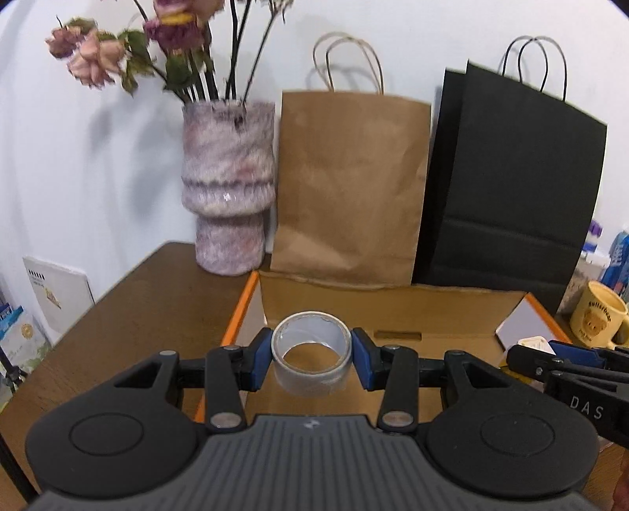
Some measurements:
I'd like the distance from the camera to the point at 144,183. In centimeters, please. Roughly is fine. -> Somewhere near 48 centimeters.
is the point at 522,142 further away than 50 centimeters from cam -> nope
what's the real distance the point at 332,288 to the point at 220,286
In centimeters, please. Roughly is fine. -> Looks like 17 centimeters.
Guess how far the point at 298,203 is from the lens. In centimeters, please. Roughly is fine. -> It's 41 centimeters away.
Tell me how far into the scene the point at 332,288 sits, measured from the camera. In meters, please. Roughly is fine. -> 0.30 meters.
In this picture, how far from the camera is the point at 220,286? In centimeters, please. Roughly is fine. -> It's about 38 centimeters away.
